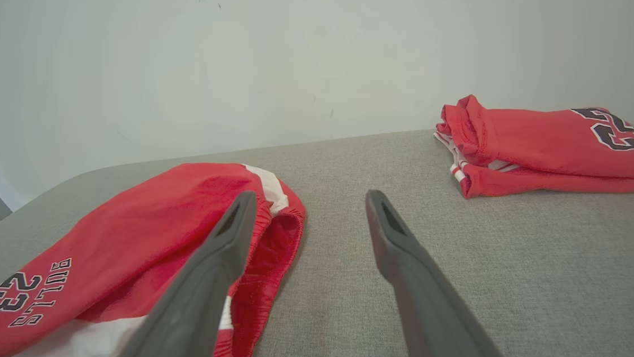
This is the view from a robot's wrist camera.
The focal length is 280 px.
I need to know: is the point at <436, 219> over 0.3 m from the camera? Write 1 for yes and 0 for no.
0
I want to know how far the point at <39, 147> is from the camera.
0.756 m.
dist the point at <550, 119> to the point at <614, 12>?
0.330 m.
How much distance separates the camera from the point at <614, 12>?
0.395 m.
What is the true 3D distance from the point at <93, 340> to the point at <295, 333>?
0.139 m.
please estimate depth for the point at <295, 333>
0.179 m.
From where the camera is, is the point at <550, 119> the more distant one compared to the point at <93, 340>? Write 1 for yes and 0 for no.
1
